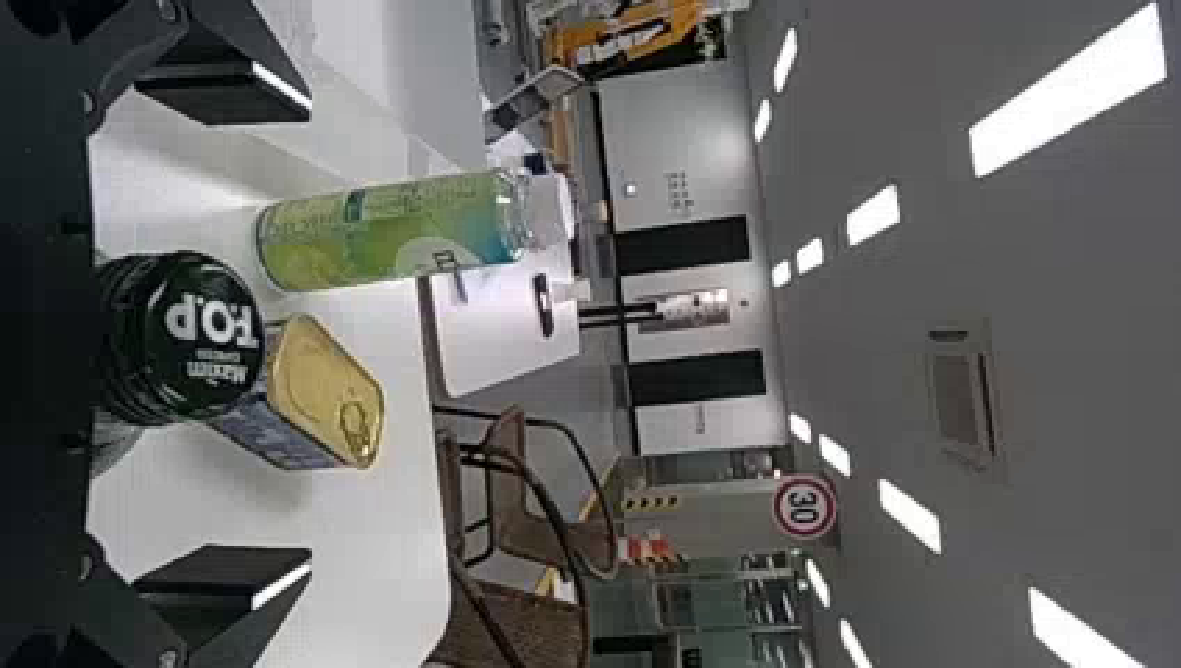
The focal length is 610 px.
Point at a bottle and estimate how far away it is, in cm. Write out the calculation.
Location: (449, 224)
Endpoints: (260, 252), (572, 205)
Apparent span = √((572 − 260)² + (252 − 205)²) = 316 px
Real span ≈ 18.1 cm
Depth = focal length × real span ÷ apparent span = 610 × 18.1 ÷ 316 = 34.9 cm
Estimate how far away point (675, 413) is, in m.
10.777
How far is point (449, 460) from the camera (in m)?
1.587
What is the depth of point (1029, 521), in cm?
305.3
